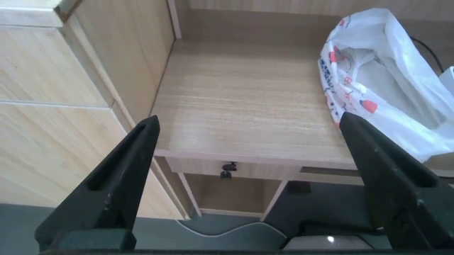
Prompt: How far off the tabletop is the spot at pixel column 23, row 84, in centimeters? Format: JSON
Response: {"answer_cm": 15}

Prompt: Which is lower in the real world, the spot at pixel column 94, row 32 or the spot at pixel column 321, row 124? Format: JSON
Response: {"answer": "spot at pixel column 321, row 124"}

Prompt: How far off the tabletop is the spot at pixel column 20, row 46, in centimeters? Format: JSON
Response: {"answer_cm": 21}

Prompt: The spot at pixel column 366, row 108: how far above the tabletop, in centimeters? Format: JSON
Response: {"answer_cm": 7}

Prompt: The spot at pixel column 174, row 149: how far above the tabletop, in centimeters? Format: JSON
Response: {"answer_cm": 0}

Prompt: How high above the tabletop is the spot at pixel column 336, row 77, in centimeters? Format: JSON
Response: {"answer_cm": 6}

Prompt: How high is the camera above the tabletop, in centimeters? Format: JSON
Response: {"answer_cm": 38}

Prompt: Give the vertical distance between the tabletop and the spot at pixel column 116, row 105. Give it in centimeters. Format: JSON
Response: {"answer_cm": 10}

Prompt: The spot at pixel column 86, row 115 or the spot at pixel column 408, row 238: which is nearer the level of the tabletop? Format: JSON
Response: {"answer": "spot at pixel column 86, row 115"}

